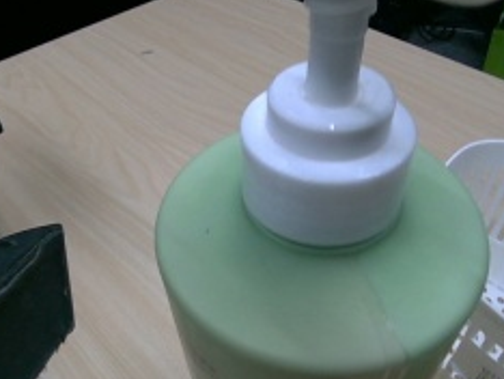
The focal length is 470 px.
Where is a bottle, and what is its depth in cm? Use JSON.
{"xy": [322, 235], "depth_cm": 9.7}
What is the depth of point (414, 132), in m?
0.095
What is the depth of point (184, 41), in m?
0.550
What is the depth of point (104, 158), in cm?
41.0
